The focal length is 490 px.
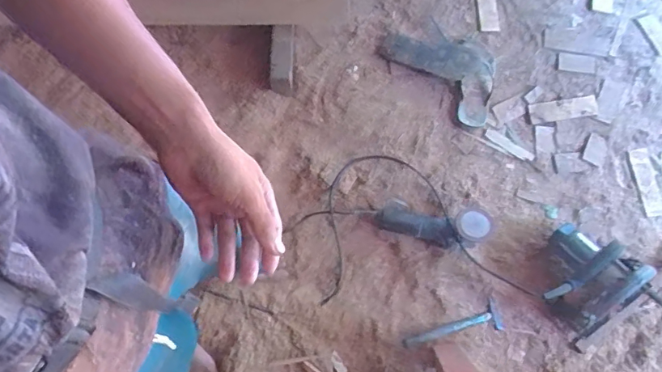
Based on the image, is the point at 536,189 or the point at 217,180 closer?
the point at 217,180

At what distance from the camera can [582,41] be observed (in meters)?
1.129

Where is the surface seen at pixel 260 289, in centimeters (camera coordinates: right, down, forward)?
(-17.7, 25.8, 121.3)

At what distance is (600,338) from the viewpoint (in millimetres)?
1137

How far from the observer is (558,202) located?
118.3 cm

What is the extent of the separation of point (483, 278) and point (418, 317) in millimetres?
186

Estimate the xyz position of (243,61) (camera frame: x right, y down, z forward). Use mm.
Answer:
(-231, -327, 1278)

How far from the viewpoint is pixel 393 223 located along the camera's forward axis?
1.216 m

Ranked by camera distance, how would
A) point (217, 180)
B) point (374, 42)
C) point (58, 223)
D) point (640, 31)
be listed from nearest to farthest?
point (58, 223)
point (217, 180)
point (640, 31)
point (374, 42)

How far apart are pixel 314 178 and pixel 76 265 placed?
95.3 cm

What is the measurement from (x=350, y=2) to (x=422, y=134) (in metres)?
0.378

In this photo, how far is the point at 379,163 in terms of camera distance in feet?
4.148

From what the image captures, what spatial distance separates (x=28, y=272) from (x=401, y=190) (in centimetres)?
103.1

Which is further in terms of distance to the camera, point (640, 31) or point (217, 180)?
point (640, 31)

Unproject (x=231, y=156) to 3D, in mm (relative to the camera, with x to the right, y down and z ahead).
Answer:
(-87, -26, 421)

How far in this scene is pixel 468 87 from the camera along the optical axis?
122.2cm

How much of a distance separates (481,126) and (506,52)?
190mm

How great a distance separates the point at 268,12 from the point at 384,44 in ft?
1.047

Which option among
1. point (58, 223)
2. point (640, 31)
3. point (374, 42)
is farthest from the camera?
point (374, 42)

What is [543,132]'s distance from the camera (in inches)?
46.83

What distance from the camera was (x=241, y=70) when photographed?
4.228 feet

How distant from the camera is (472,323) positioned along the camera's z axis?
116.1cm
